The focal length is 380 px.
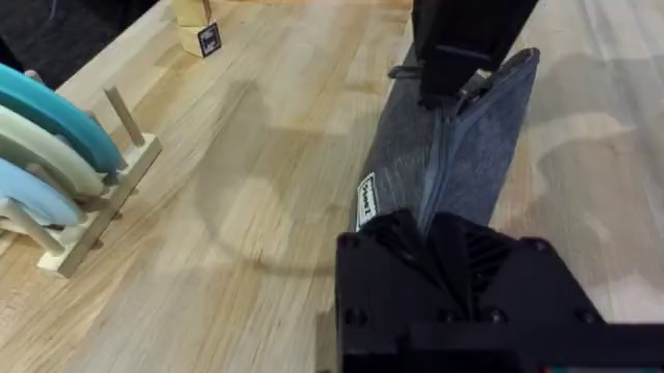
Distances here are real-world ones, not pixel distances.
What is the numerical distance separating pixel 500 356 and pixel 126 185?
0.286 m

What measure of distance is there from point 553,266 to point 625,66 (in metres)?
0.427

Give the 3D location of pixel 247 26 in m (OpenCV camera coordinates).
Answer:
(-0.097, -0.196, 0.451)

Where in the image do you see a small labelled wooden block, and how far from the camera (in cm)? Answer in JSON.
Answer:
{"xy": [197, 37], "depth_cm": 39.2}

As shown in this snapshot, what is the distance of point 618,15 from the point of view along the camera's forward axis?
49.1cm

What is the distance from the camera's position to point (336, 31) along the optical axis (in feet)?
1.468

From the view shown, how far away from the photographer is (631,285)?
0.851 ft

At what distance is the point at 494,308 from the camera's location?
10.4 cm

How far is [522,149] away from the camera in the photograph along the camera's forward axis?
1.103 feet

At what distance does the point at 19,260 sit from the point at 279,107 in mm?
233

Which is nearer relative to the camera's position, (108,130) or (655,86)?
(108,130)

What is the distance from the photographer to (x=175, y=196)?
296mm

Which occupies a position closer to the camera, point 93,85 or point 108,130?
point 108,130

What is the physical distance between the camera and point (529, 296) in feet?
0.353

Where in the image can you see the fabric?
[477, 155]

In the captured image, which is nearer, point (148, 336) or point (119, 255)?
point (148, 336)

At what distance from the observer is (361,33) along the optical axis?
0.447m

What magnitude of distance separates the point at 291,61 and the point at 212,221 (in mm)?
211

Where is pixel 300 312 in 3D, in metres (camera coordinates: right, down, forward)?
(-0.018, 0.078, 0.242)
